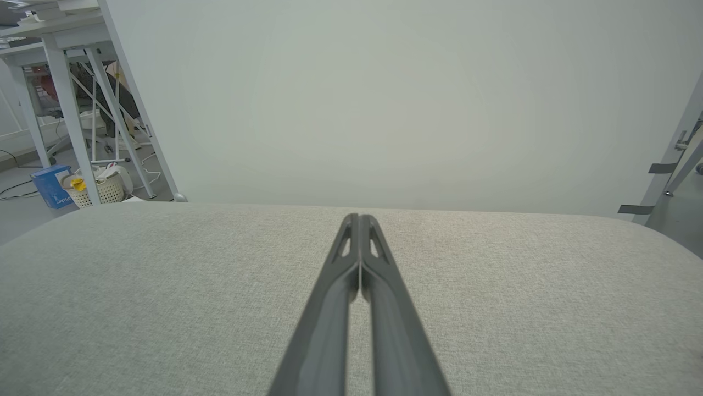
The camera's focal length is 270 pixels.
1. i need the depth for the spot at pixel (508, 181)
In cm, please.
about 51.5 cm
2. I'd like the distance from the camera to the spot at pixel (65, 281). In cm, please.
about 30.0 cm
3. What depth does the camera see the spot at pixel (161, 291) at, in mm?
about 278 mm
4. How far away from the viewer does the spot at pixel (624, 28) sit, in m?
about 0.368 m
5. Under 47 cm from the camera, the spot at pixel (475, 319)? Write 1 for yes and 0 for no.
1
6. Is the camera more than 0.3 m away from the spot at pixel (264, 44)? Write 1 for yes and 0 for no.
1
